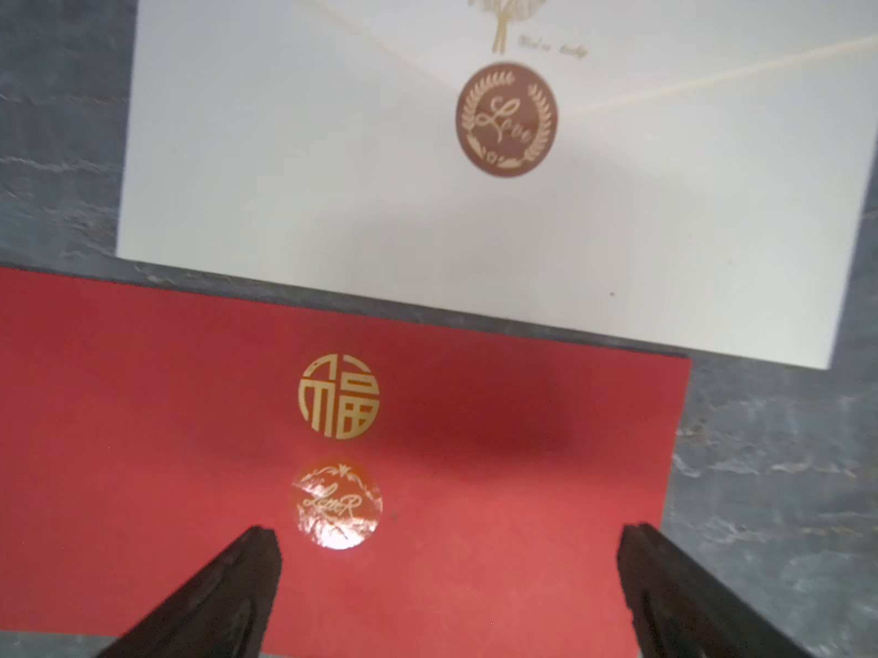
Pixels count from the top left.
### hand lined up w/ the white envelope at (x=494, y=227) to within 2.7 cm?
nope

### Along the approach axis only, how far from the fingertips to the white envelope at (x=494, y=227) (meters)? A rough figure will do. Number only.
0.05

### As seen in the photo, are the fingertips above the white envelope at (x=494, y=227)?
nope

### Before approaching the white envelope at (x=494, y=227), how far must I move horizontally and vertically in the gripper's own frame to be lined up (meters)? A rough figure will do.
right: 0.01; up: 0.06

